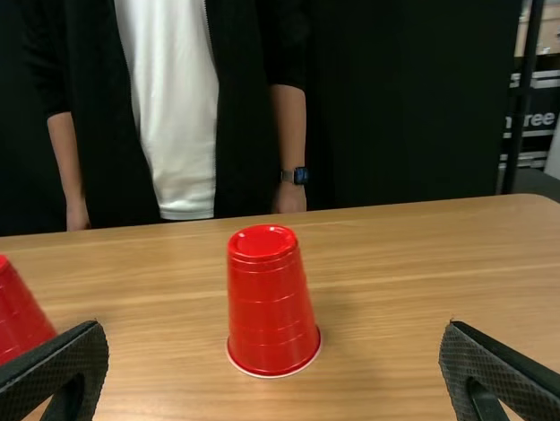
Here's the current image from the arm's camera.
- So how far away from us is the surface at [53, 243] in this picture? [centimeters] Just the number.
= 61.2
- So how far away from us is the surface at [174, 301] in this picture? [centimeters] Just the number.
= 42.4
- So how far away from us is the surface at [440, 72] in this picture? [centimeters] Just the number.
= 78.9
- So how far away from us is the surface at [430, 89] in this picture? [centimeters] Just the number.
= 80.1
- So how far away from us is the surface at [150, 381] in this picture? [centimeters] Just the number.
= 31.4
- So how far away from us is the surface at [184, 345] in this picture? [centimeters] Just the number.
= 35.3
